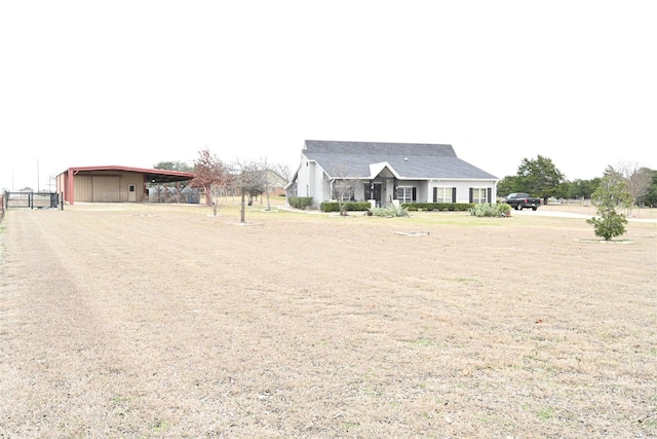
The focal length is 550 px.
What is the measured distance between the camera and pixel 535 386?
14.2 feet

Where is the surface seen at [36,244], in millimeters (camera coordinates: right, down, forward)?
(-7777, 656, 14766)

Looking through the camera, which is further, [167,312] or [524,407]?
[167,312]

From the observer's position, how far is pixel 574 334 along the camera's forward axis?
5.80 meters

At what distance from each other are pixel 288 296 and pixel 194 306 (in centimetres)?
135

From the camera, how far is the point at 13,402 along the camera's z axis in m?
3.97

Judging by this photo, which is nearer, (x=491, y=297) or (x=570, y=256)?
(x=491, y=297)

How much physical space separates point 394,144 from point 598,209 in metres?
32.7

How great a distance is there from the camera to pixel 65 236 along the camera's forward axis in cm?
1709

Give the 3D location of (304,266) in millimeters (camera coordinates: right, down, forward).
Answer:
(-474, 927, 10891)

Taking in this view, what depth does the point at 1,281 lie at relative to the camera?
8891 mm

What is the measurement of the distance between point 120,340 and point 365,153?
43.1m

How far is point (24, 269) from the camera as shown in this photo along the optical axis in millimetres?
10094

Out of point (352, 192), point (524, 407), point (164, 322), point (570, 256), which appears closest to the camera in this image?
point (524, 407)

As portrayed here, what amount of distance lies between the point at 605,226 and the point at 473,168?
30.6 m

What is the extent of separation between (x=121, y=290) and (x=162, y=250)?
556cm

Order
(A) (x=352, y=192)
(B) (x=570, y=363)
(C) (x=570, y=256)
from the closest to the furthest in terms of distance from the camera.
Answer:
(B) (x=570, y=363)
(C) (x=570, y=256)
(A) (x=352, y=192)

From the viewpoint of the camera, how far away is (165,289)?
826 centimetres

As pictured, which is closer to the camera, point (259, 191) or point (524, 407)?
point (524, 407)

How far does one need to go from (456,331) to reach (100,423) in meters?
3.63

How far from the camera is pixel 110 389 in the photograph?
422 centimetres

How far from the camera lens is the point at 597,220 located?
1720 cm

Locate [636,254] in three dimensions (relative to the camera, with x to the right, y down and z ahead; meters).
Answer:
(7.42, 0.84, 13.34)
